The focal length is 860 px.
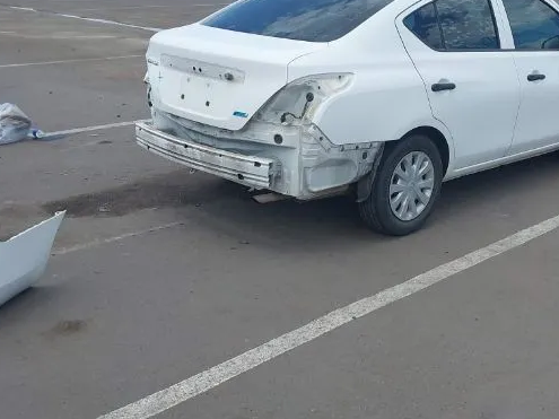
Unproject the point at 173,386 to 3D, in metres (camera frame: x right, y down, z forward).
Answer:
(-0.46, 0.78, 3.87)

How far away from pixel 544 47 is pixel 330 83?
2.35m

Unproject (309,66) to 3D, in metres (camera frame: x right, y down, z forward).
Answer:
(0.18, -0.83, 4.95)

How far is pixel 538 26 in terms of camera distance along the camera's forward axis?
6502 mm

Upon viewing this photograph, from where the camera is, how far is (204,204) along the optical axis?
627 cm

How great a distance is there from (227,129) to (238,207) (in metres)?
1.11

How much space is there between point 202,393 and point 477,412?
3.91 feet

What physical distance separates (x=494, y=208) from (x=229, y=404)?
3.29 m

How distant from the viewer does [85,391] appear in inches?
152

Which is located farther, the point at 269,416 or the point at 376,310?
the point at 376,310

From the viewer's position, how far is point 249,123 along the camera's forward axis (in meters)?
5.10

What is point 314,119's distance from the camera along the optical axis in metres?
4.91

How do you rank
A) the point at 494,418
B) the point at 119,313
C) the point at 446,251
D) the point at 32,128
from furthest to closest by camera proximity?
the point at 32,128
the point at 446,251
the point at 119,313
the point at 494,418

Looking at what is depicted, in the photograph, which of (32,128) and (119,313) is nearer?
(119,313)

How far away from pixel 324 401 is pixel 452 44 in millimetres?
2963

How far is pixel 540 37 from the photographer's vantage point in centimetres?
649

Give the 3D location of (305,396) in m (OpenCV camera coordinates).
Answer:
(0.12, 0.82, 3.79)

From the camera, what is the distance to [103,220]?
600cm

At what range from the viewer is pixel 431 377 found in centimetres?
393

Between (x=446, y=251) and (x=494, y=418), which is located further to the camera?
(x=446, y=251)

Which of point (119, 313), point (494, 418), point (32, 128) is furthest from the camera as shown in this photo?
point (32, 128)

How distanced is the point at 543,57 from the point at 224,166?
2797 millimetres

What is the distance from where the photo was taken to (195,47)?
540 centimetres
